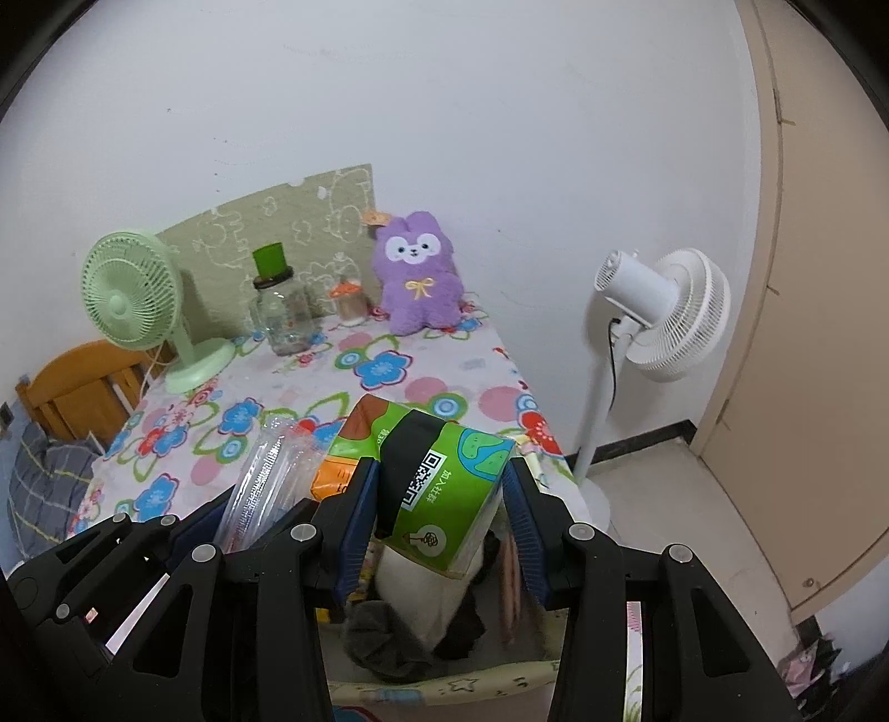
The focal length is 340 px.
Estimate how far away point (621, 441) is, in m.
1.10
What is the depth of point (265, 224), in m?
0.54
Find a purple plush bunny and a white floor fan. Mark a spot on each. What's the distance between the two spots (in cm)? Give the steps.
Purple plush bunny: pixel (411, 264), depth ~ 52.5 cm
White floor fan: pixel (674, 304), depth ~ 52.7 cm
Offset across the image ~ 48.8 cm
Depth offset = 52.7 - 52.5 = 0.2 cm
Distance = sqrt(offset across the image**2 + depth offset**2) = sqrt(48.8**2 + 0.2**2) = 48.8 cm
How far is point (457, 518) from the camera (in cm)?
10.4
